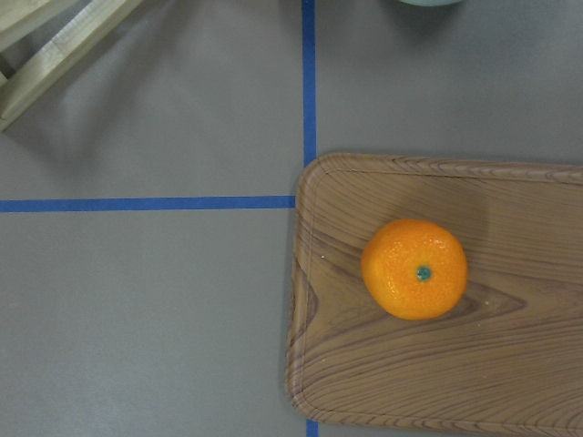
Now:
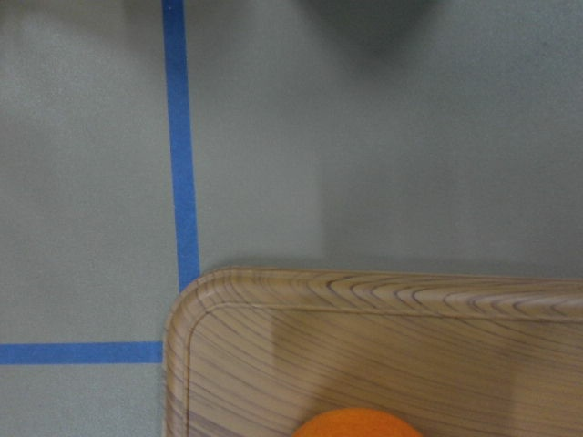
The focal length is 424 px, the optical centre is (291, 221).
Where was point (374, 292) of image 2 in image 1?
[418, 164]
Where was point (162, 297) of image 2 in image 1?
[295, 169]
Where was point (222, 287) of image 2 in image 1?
[335, 160]
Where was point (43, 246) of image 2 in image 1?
[223, 137]
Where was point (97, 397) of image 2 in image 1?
[253, 226]
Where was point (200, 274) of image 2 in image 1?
[317, 156]
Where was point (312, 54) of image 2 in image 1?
[387, 33]
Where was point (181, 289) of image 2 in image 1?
[307, 164]
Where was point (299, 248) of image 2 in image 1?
[374, 142]
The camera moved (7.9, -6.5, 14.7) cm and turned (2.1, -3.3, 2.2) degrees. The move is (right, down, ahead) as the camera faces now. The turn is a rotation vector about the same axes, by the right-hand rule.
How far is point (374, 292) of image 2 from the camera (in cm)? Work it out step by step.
Match in image 1: (418, 164)
Lens distortion: small
Without the rotation = (418, 164) rotated by (-2.1, 3.3, -2.2) degrees = (442, 173)
Disparity in y = 173 − 292 = -119 px
Pixels from centre = 173 − 221 = -48 px
Depth = (focal length × move down − pixels from centre × move ahead) / disparity = (424 × (-6.5) − (-48) × 14.7) / (-119) = (-2756 − (-705.6)) / (-119) = -2050.4 / (-119) = 17.2 cm
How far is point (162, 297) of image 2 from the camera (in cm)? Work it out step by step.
Match in image 1: (295, 169)
Lens distortion: small
Without the rotation = (295, 169) rotated by (-2.1, 3.3, -2.2) degrees = (318, 184)
Disparity in x = 318 − 162 = 156 px
Pixels from centre = 318 − 291 = 27 px
Depth = (focal length × move right − pixels from centre × move ahead) / disparity = (424 × 7.9 − 27 × 14.7) / 156 = (3349.6 − 396.9) / 156 = 2952.7 / 156 = 18.9 cm
